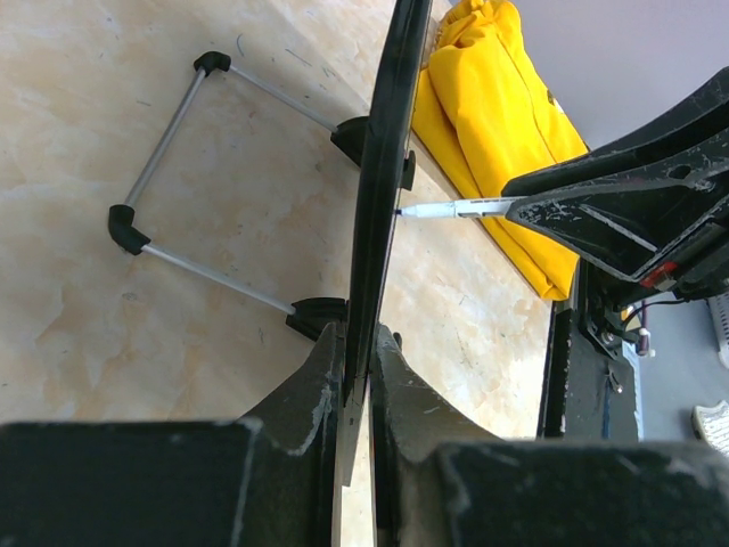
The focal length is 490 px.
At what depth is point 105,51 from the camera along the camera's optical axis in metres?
0.267

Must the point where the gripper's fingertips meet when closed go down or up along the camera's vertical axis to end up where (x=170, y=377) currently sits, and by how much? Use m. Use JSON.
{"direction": "down", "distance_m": 0.028}

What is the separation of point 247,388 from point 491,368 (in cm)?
21.3

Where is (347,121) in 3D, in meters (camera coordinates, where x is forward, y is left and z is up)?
(0.366, 0.012, 0.113)

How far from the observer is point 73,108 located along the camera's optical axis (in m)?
0.241

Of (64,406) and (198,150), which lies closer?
(64,406)

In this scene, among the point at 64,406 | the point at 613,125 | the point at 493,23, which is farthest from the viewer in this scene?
the point at 613,125

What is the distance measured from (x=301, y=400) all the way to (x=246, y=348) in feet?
0.554

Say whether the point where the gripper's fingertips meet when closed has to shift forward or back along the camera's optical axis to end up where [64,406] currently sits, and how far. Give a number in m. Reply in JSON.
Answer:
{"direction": "forward", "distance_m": 0.041}

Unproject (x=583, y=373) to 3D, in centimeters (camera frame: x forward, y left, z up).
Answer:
(47.1, -20.9, -9.5)

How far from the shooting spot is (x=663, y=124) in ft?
0.819

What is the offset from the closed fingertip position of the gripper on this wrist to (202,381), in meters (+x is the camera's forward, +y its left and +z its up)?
(0.081, 0.074, -0.031)

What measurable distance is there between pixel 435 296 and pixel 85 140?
0.817 feet

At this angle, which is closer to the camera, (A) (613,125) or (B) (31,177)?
(B) (31,177)

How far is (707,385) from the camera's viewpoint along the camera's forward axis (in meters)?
0.707

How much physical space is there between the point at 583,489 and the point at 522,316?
0.436 m

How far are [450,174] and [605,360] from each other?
255 millimetres

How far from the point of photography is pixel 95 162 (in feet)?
0.782

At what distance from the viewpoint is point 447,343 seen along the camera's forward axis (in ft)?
1.185

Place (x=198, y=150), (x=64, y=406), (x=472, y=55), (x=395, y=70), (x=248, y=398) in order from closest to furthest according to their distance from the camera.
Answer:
(x=395, y=70)
(x=64, y=406)
(x=248, y=398)
(x=198, y=150)
(x=472, y=55)

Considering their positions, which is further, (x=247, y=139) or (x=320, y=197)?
(x=320, y=197)

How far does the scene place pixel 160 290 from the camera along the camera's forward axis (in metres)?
0.234

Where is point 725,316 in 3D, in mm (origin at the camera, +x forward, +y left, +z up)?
(845, -618, -73)

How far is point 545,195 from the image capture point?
0.255 m

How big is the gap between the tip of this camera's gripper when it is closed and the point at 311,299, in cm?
14.1

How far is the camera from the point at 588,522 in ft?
0.101

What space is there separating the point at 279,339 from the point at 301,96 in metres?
0.194
